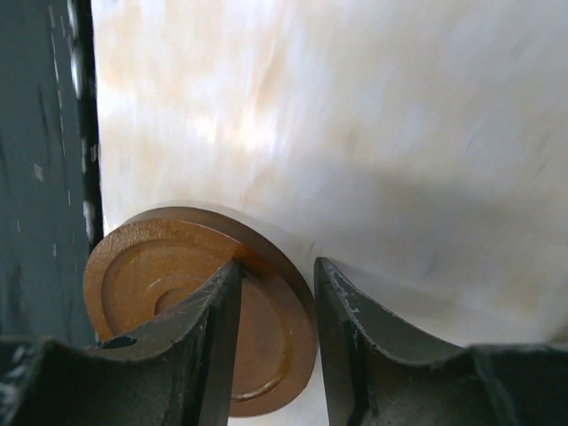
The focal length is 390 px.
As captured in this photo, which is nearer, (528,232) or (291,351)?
(528,232)

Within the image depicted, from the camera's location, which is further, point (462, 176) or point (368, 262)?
point (368, 262)

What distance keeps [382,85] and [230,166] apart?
5.9cm

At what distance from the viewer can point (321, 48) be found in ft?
0.377

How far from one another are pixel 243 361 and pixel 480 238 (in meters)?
0.111

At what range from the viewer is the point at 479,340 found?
0.143 meters

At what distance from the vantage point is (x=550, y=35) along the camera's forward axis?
99 mm

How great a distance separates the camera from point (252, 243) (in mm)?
145

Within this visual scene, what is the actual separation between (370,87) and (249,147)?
0.148ft

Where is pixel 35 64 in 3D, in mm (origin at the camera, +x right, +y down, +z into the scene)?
(-91, -54, 140)

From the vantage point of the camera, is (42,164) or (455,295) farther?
(42,164)

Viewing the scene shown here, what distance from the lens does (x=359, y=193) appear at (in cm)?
13.1

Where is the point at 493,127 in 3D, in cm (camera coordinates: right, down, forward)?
(6.2, -2.5, 11.2)

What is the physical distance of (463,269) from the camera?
0.133 meters

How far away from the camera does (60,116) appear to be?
14.8 centimetres

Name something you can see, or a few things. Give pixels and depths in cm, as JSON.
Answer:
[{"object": "black rail", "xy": [10, 160], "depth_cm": 16.2}, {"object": "brown coaster", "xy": [170, 276], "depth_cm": 15.9}]

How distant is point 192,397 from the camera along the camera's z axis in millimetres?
65

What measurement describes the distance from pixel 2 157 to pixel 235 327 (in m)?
0.126
